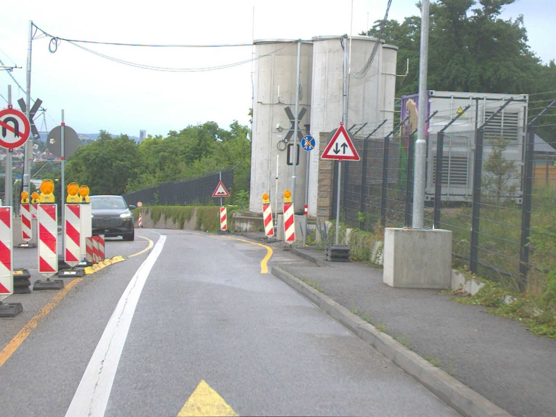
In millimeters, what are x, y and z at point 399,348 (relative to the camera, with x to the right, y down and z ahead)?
(1106, 1264, 10836)

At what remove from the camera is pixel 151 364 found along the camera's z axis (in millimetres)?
10420

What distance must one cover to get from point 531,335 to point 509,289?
380cm

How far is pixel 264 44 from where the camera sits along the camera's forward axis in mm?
56910

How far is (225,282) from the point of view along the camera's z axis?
20404mm

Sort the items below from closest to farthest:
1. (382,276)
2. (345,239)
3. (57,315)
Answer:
(57,315) < (382,276) < (345,239)

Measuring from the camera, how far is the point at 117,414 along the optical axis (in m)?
8.07

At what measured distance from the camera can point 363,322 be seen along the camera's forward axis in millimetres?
13143

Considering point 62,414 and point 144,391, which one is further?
point 144,391

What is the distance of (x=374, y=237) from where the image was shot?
83.9 feet

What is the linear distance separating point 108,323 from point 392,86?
44.2m

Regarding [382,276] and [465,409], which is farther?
[382,276]

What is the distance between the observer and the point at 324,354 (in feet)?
37.0

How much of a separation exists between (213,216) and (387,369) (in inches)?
2645

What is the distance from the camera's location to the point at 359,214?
28377mm

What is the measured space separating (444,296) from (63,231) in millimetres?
5782

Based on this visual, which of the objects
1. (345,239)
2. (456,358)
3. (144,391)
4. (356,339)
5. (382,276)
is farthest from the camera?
(345,239)

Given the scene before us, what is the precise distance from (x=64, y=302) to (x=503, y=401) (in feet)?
30.6

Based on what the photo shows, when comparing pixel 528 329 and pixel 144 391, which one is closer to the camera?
pixel 144 391

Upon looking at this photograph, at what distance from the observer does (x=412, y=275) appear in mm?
17261

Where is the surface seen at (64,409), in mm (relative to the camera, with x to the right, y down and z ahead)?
(-1486, 1389, 8267)

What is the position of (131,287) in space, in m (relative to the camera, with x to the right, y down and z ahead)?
(-2.36, 1.27, 19.17)

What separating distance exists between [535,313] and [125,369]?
524 cm
